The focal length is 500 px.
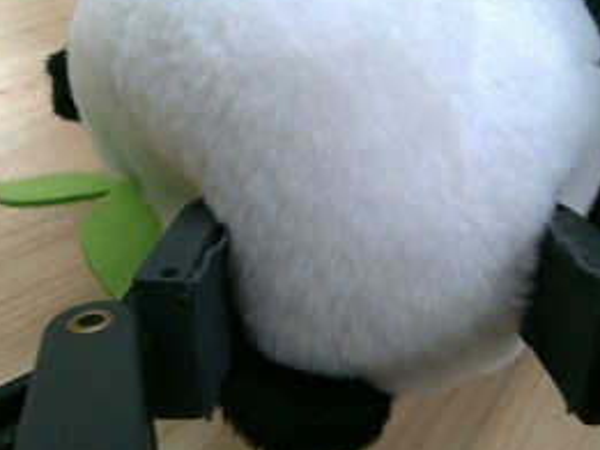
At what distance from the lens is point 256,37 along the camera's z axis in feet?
0.261

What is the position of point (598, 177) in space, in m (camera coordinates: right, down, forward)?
(0.066, -0.010, 0.107)

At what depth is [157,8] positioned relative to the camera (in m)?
0.085

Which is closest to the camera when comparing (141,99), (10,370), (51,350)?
(51,350)

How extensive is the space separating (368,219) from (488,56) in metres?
0.041

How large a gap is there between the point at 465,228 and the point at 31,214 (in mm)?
139

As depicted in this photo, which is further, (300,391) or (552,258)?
(300,391)

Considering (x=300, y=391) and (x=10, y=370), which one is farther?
(x=10, y=370)

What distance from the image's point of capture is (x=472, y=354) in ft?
0.291

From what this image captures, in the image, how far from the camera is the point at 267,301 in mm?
87

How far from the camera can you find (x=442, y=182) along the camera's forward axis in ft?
0.294

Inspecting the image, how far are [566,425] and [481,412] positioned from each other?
29mm

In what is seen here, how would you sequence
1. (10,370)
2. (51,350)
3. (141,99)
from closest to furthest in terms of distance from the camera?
1. (51,350)
2. (141,99)
3. (10,370)

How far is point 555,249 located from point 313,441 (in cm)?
5.8

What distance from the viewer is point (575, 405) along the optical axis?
7.2 centimetres

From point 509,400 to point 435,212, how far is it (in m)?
0.098

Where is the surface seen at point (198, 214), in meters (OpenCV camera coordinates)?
(-0.018, -0.002, 0.091)

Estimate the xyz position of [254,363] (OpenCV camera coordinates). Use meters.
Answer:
(-0.008, 0.026, 0.093)

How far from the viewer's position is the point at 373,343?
0.095m

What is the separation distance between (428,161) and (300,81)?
2.7cm

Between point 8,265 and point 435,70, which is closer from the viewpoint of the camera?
point 435,70

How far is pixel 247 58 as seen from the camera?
3.13 inches

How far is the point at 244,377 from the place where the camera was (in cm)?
9.4
